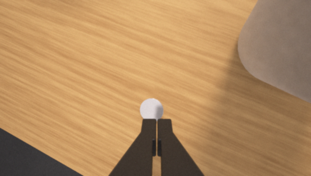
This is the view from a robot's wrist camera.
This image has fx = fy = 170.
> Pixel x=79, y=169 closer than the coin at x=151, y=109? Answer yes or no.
No
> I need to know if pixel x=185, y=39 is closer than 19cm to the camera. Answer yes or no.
Yes
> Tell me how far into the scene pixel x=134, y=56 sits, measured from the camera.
15.5cm
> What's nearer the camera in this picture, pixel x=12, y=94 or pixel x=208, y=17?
Pixel x=208, y=17
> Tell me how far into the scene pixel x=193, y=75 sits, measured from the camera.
14.5cm
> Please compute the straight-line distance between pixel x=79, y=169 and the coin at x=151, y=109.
10.5cm
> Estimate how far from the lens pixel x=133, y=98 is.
15.9cm
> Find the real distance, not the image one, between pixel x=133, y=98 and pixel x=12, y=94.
14.3cm
